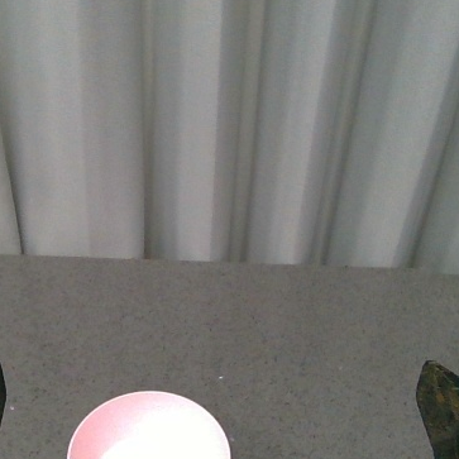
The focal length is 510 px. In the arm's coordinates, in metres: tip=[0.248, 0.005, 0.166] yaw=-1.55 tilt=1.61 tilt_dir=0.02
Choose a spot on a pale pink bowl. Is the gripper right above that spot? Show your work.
Pale pink bowl: at (149, 453)
Spot straight below the gripper: below the image
Error right in the image ≈ -0.023 m
Error up in the image ≈ 0.230 m
Image right, in the arm's axes = (cos(yaw), sin(yaw)) = (cos(-1.55), sin(-1.55)) = (0.021, -1.000)
Image up, in the arm's axes = (-sin(yaw), cos(yaw)) = (1.000, 0.021)
Move = error right × image right + error up × image up = -0.023 × (0.021, -1.000) + 0.230 × (1.000, 0.021) = (0.230, 0.028) m
Goal = tip + move = (0.248, 0.005) + (0.230, 0.028) = (0.478, 0.033) m
Distance to move = √(0.230² + 0.028²) = 0.232 m
Lined up (within 0.02 m)? 0.232 ≥ 0.02, so no
